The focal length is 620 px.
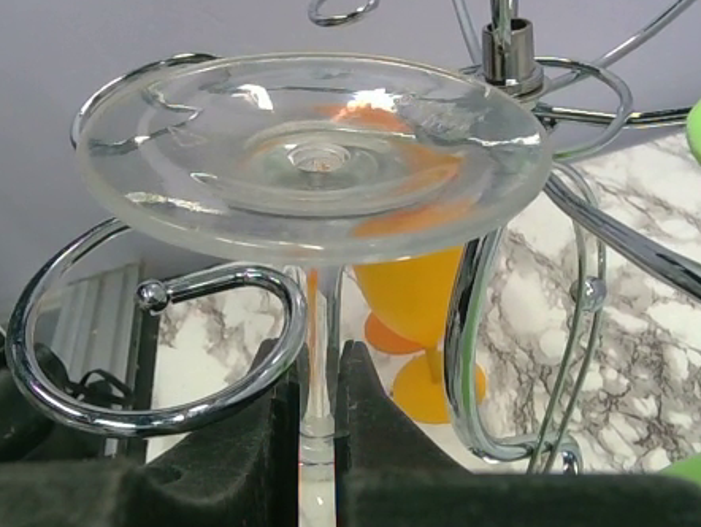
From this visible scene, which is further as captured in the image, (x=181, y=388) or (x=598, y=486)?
(x=181, y=388)

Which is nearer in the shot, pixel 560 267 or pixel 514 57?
pixel 514 57

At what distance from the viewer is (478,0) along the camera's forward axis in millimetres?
636

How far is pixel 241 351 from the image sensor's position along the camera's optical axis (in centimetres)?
58.6

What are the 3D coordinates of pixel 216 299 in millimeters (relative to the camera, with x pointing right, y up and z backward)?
(-142, -38, -659)

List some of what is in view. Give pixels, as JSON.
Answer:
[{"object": "clear wine glass", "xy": [311, 153]}]

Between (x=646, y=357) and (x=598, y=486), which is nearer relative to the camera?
(x=598, y=486)

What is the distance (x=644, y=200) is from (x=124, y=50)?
0.53 metres

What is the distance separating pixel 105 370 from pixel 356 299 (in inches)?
9.43

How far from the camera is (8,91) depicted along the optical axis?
59.6cm

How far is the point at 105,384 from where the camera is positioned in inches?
22.54

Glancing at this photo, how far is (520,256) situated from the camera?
0.60m

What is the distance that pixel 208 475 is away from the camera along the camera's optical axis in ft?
0.23

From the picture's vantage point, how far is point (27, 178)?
2.132 ft

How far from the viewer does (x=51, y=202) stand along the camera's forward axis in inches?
26.38

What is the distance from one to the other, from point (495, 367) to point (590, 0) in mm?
418

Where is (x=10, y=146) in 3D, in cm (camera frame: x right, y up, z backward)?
(-34.5, 11.8, -62.7)

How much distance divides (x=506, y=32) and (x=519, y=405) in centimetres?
37.4
